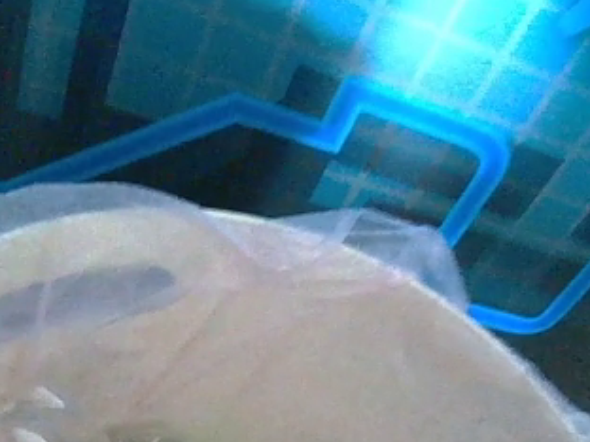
> What is the Euclidean distance between the spot at pixel column 224, row 165 and the spot at pixel column 138, row 297 (mm)? Reply in plain English.
The straight-line distance between the spot at pixel column 224, row 165 and the spot at pixel column 138, row 297 is 172 mm.
> Give me the range from the camera to the spot at pixel column 352, row 118. In mm, please. Reply in plain English.
The distance from the camera to the spot at pixel column 352, row 118 is 420 mm.
> how far the spot at pixel column 547, row 76 from the spot at pixel column 55, row 87
In mm, please. Reply in plain English.
The distance from the spot at pixel column 547, row 76 to the spot at pixel column 55, row 87 is 265 mm.
> How far from the spot at pixel column 237, row 85 is the spot at pixel column 352, row 118 (mm)? Reply in plain English.
The actual distance between the spot at pixel column 352, row 118 and the spot at pixel column 237, row 85 is close to 66 mm.
> Quick one: the spot at pixel column 547, row 76 or the spot at pixel column 138, row 297, which is farther out from the camera? Reply in plain English.
Between the spot at pixel column 138, row 297 and the spot at pixel column 547, row 76, the greater distance from the camera belongs to the spot at pixel column 547, row 76.
> camera to the spot at pixel column 224, row 165 distance pls
In mm, please. Reply in plain English.
Measured from the camera, the spot at pixel column 224, row 165 is 440 mm away.
